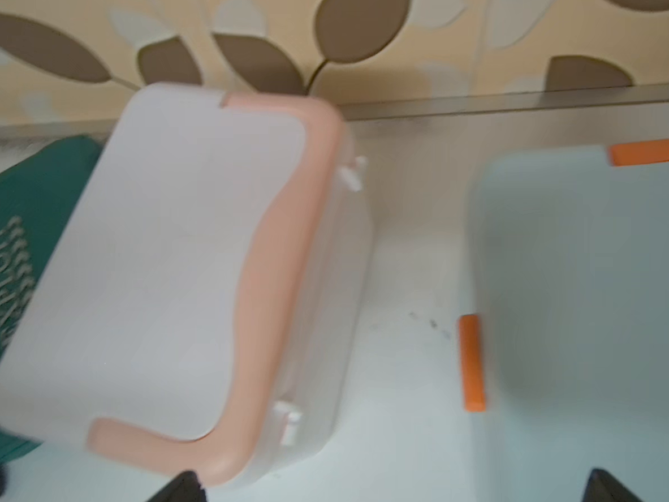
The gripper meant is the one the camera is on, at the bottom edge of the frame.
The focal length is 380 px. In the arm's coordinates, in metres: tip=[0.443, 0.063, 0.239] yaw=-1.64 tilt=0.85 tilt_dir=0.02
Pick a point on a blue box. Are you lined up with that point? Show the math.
Blue box: pixel (627, 326)
Going straight down, the gripper lands at: (414, 459)
Error right in the image ≈ 0.104 m
Error up in the image ≈ 0.059 m
Image right, in the arm's axes = (cos(yaw), sin(yaw)) = (cos(-1.64), sin(-1.64)) = (-0.069, -0.998)
Image up, in the arm's axes = (-sin(yaw), cos(yaw)) = (0.998, -0.069)
Move = error right × image right + error up × image up = 0.104 × (-0.069, -0.998) + 0.059 × (0.998, -0.069) = (0.052, -0.108) m
Goal = tip + move = (0.443, 0.063) + (0.052, -0.108) = (0.495, -0.045) m
Length of the move = √(0.052² + (-0.108)²) = 0.120 m
Lined up (within 0.02 m)? 0.120 ≥ 0.02, so no
